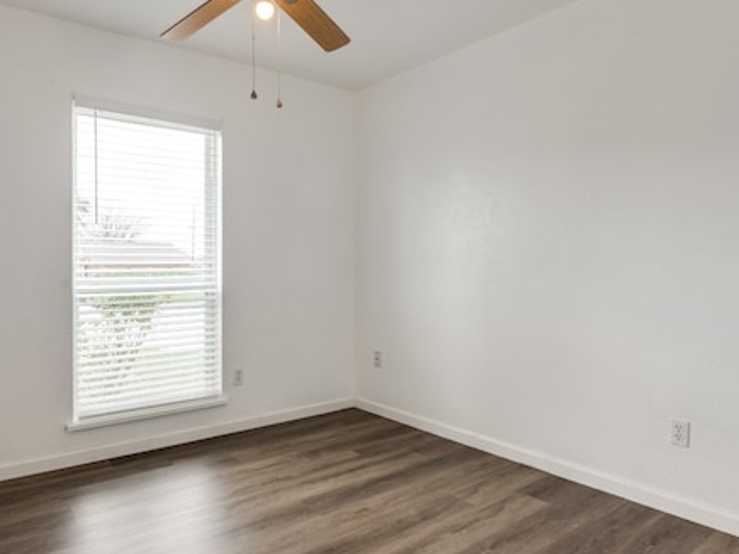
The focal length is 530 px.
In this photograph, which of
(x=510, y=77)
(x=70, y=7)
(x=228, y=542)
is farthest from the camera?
(x=510, y=77)

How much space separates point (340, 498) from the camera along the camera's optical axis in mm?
2736

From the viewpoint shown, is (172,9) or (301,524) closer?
(301,524)

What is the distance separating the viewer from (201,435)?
356cm

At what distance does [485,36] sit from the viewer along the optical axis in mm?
3453

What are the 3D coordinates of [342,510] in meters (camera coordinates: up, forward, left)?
(-1.15, 2.60, 0.14)

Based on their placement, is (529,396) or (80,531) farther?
(529,396)

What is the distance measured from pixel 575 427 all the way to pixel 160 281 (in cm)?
266

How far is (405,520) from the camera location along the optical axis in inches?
99.5

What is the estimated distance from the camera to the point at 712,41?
102 inches

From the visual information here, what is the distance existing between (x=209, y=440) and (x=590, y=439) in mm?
2368

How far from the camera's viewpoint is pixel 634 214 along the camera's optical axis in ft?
9.39

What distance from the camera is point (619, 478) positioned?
2902 millimetres

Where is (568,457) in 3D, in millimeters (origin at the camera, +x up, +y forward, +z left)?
(-1031, 3121, -1116)

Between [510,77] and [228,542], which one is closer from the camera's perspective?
[228,542]

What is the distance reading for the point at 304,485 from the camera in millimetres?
2887

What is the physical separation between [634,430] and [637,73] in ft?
5.95

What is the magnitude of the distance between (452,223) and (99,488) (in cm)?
271

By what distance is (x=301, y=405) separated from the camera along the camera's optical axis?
13.6 feet

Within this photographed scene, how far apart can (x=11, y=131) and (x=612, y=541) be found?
3641mm

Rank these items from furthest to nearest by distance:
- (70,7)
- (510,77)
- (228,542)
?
1. (510,77)
2. (70,7)
3. (228,542)

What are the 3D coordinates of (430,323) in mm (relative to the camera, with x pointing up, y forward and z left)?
(-340, 3890, -427)

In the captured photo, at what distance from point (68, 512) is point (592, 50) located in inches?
141
